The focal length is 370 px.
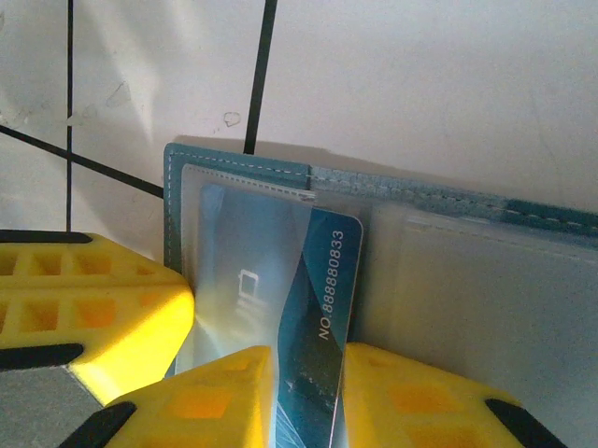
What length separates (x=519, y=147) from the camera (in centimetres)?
7.1

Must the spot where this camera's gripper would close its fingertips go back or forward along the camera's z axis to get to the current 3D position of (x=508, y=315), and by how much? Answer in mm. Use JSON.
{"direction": "back", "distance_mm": 20}

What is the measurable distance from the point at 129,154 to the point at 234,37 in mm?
62

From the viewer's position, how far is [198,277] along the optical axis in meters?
0.118

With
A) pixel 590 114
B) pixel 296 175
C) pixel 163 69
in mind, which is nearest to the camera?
pixel 590 114

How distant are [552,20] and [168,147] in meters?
0.106

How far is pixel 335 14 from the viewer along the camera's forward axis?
0.087 meters

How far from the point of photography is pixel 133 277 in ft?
0.367

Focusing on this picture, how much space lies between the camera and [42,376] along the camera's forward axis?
82mm

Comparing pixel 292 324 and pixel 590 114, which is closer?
pixel 590 114

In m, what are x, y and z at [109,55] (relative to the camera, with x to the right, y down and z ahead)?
(-0.070, -0.064, 0.135)

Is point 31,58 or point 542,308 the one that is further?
point 31,58

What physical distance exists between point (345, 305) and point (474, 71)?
5.7 cm

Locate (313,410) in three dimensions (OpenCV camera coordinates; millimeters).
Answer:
(4, 49, 98)

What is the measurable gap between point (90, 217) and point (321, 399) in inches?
4.90

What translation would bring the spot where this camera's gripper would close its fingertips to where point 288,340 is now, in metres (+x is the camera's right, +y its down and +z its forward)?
(-0.005, -0.004, 0.006)

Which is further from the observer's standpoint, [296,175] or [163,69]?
[163,69]

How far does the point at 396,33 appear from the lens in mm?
80

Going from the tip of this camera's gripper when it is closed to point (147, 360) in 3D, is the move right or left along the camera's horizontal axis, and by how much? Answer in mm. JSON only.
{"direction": "left", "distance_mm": 45}

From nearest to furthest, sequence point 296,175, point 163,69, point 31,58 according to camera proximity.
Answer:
point 296,175 → point 163,69 → point 31,58

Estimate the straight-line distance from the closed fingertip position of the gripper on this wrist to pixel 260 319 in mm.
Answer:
19

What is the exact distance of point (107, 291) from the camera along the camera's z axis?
0.104 meters

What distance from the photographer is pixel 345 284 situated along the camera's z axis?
87mm

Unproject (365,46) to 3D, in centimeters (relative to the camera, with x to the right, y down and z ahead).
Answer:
(1.5, -4.2, 8.4)

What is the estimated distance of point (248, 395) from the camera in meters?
0.066

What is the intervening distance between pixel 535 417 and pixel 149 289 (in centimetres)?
10.0
